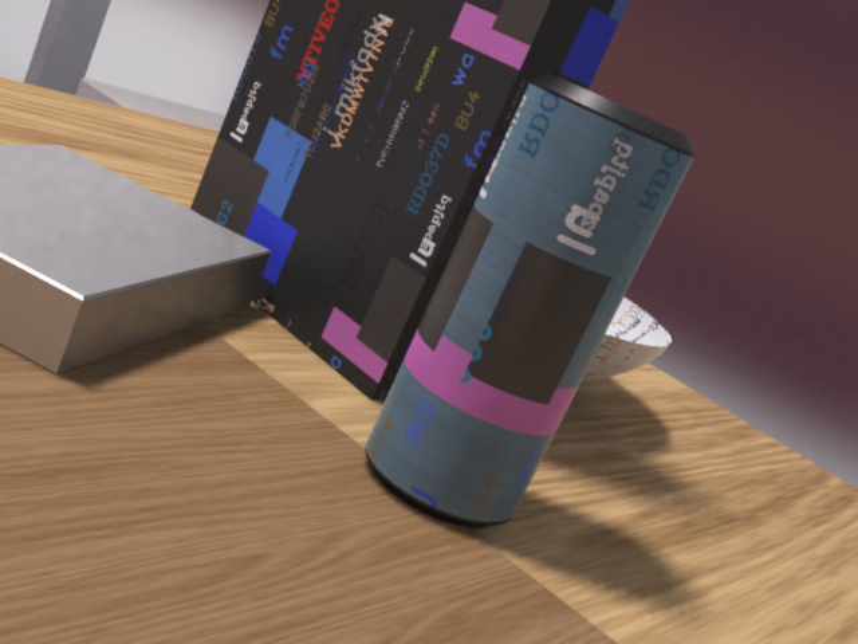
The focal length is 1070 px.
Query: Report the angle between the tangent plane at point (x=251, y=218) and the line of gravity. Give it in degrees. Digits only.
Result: 0
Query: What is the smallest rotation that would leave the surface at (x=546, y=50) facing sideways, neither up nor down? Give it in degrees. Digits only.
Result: 0
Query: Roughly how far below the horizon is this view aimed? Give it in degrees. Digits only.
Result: 14
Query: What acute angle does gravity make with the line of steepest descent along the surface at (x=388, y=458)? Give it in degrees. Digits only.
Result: 0
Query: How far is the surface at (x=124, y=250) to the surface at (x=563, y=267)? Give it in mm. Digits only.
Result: 150
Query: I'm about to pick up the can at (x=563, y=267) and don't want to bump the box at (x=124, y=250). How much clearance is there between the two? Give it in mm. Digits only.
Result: 81
